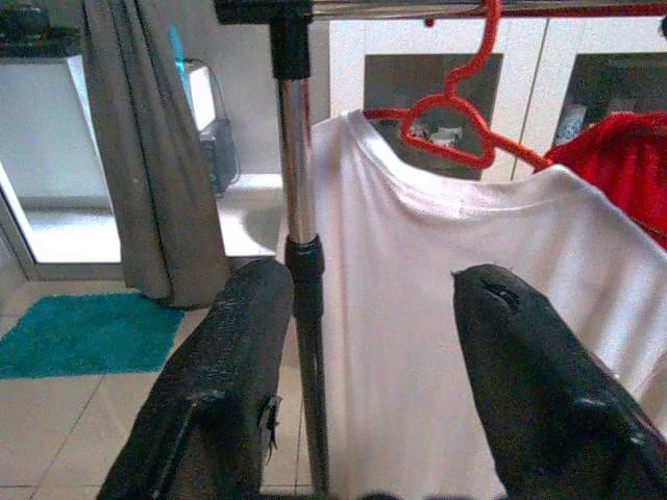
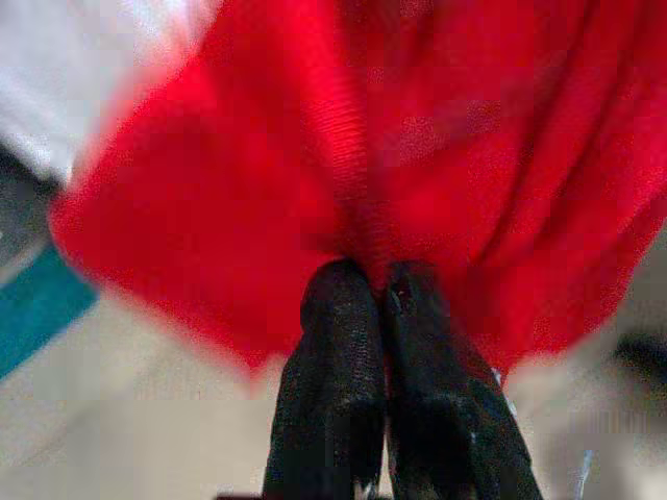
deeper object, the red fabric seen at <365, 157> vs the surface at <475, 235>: The surface at <475, 235>
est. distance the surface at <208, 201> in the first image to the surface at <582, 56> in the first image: 99.8 centimetres
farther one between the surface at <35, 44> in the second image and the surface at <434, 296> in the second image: The surface at <35, 44> in the second image
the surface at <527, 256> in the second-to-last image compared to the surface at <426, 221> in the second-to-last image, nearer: The surface at <527, 256> in the second-to-last image
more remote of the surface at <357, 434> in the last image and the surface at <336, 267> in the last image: The surface at <336, 267> in the last image
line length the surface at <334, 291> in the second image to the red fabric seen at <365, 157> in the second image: 2.4 centimetres
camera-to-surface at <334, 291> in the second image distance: 7.4 centimetres
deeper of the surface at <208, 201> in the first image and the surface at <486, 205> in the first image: The surface at <208, 201> in the first image
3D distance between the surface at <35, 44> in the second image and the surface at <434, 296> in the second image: 40.2 centimetres
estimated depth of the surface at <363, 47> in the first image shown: 73.8 centimetres
